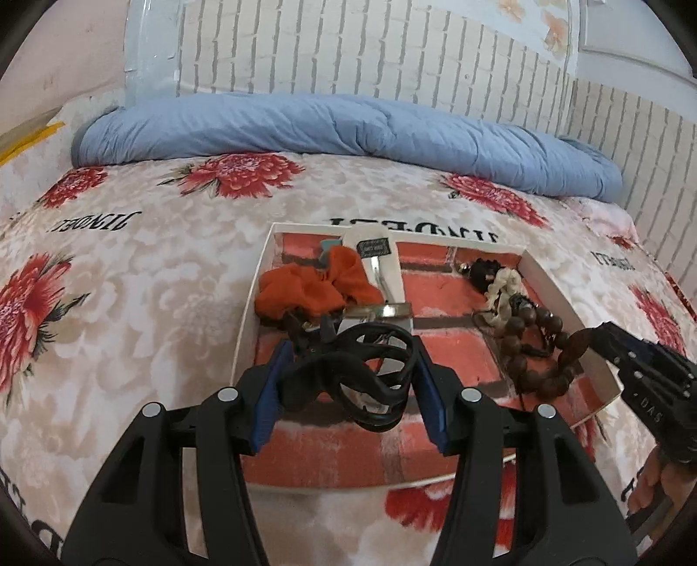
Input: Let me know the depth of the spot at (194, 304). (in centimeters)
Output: The camera is 20.8 centimeters from the spot at (194, 304).
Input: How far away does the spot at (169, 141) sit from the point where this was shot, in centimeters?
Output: The spot at (169, 141) sits about 51.1 centimeters away.
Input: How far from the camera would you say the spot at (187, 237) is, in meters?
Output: Depth: 0.284 meters.
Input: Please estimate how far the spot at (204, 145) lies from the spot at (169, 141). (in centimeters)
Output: 10.7 centimeters or so.
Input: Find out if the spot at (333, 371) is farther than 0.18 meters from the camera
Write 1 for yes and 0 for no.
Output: 0
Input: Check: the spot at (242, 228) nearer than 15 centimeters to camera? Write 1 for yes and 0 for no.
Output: 0
